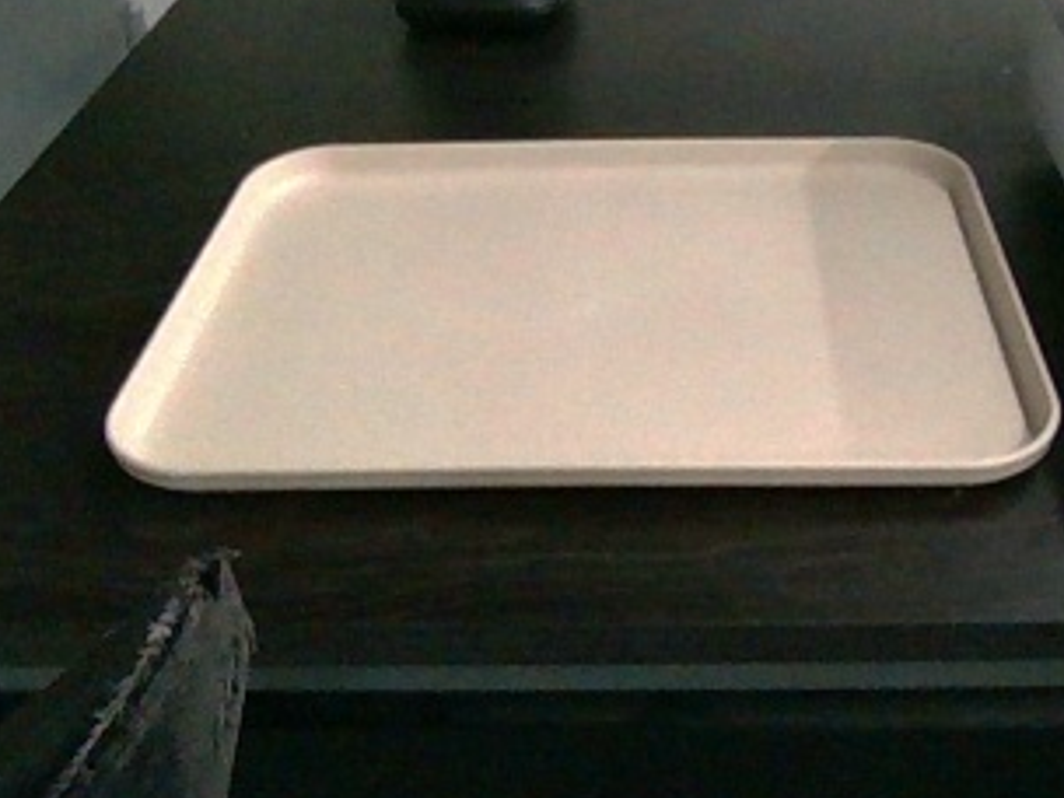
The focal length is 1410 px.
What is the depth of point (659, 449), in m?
0.443
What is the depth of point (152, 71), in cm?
71.1
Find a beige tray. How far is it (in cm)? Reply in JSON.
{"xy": [698, 309], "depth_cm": 50.9}
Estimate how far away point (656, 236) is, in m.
0.555
